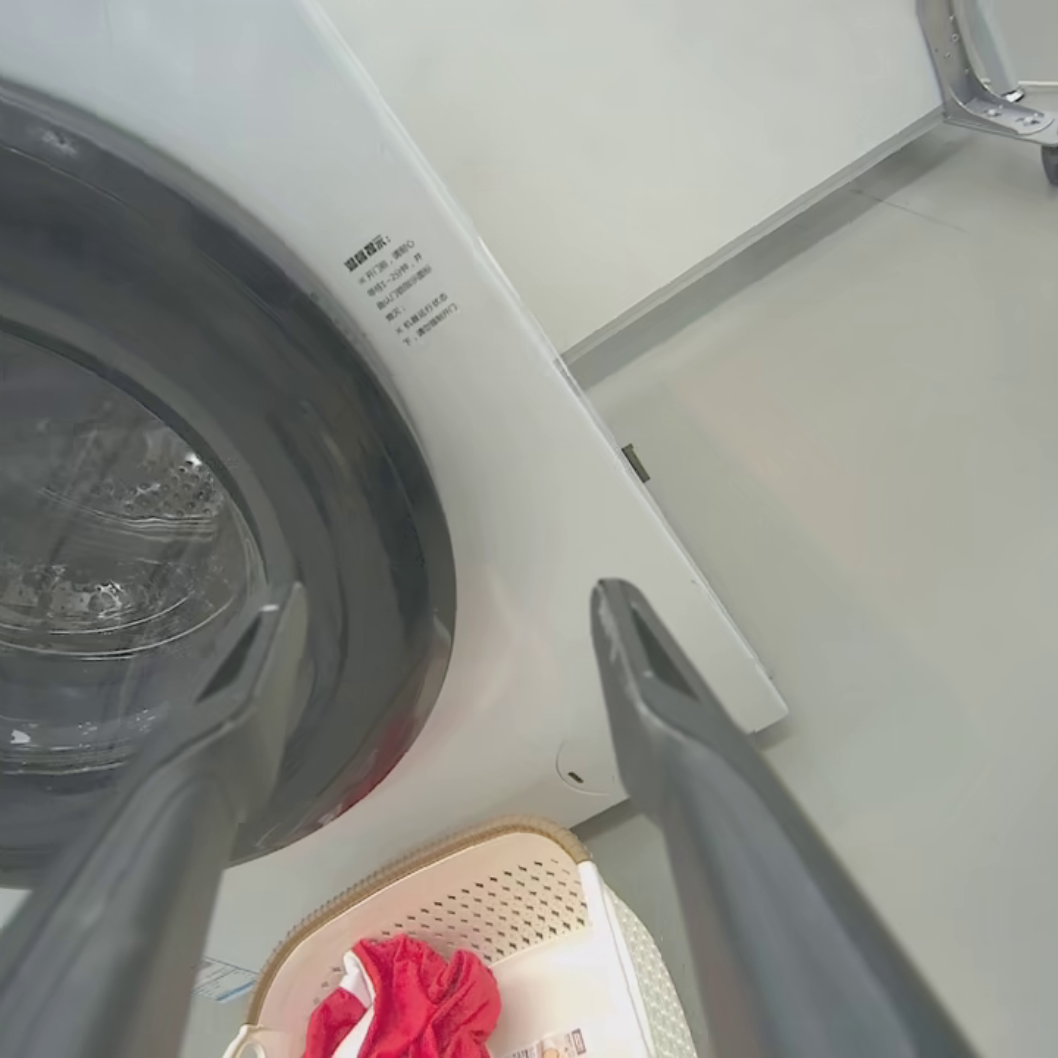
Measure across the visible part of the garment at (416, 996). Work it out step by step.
Real size ≈ 12.2 cm
Edge pixels: (328, 996), (498, 996)
Size in pixels = 498 - 328 = 170 px
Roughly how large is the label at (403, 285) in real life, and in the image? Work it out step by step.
Real size ≈ 4.5 cm
Edge pixels: (370, 240), (434, 328)
Size in pixels = sqrt((434 - 370)^2 + (328 - 240)^2) = 109 px
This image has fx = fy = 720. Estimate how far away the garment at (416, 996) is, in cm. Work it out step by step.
Distance from the camera = focal length * real size / size in pixels = 720 * 12.2 / 170 = 51.7 cm
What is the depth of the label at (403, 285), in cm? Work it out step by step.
Distance from the camera = focal length * real size / size in pixels = 720 * 4.5 / 109 = 29.7 cm
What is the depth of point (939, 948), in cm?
42.0
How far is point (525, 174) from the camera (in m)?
0.839
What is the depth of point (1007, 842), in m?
0.434
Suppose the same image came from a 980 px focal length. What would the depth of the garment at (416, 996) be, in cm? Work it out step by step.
Distance from the camera = focal length * real size / size in pixels = 980 * 12.2 / 170 = 70.3 cm
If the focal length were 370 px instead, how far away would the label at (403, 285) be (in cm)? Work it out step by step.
Distance from the camera = focal length * real size / size in pixels = 370 * 4.5 / 109 = 15.3 cm
